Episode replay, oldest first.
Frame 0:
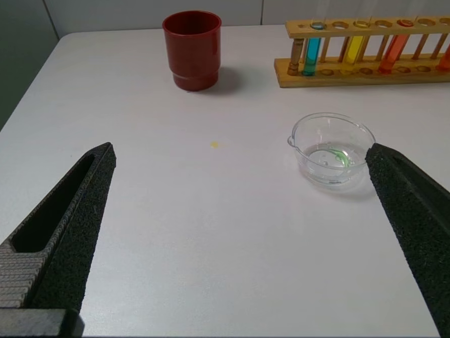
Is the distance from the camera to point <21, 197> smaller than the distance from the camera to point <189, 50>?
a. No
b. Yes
b. Yes
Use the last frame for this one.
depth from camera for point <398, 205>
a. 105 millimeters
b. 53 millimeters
a. 105 millimeters
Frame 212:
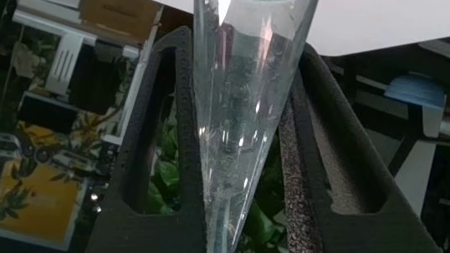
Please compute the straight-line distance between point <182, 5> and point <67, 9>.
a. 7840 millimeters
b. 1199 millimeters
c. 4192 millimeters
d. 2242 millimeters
d. 2242 millimeters
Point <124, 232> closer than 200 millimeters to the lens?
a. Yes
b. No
a. Yes
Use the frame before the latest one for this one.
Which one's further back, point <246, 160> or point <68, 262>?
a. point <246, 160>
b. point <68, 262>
a. point <246, 160>
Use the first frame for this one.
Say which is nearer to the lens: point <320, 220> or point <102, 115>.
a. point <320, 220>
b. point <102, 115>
a. point <320, 220>
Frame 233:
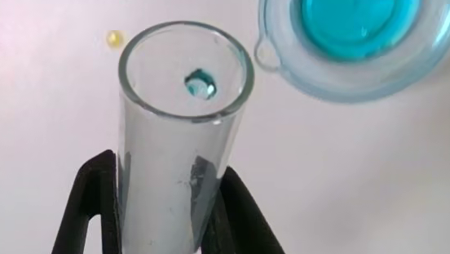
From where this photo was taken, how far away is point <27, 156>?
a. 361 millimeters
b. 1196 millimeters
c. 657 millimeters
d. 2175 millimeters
a. 361 millimeters
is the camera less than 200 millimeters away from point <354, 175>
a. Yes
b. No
b. No
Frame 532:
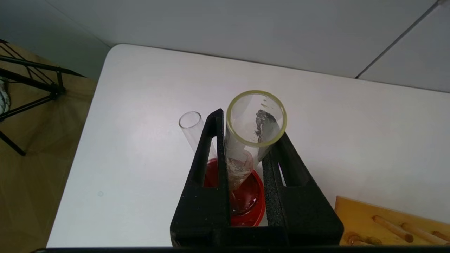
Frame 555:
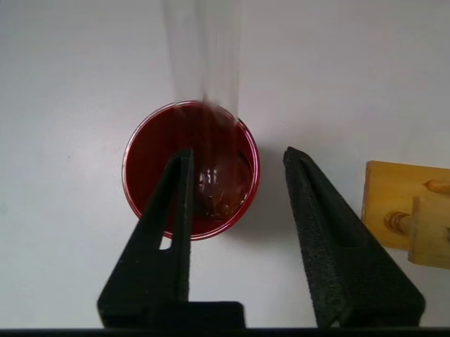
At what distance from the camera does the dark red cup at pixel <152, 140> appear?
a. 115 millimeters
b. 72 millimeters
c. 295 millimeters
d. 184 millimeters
d. 184 millimeters
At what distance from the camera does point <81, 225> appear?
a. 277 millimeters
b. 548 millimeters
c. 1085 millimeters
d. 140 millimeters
a. 277 millimeters
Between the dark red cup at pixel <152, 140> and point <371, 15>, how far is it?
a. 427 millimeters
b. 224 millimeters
b. 224 millimeters
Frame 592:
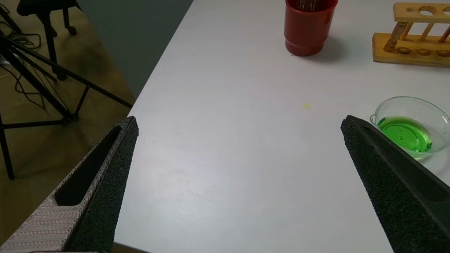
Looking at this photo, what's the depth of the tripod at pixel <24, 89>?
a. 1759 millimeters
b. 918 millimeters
a. 1759 millimeters
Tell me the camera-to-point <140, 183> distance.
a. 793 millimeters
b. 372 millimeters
b. 372 millimeters
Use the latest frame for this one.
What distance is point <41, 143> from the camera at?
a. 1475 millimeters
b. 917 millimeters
a. 1475 millimeters
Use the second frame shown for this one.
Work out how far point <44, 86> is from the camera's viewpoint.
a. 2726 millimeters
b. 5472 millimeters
a. 2726 millimeters
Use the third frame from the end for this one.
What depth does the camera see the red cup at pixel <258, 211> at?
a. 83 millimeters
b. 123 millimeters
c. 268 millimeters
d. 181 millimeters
c. 268 millimeters
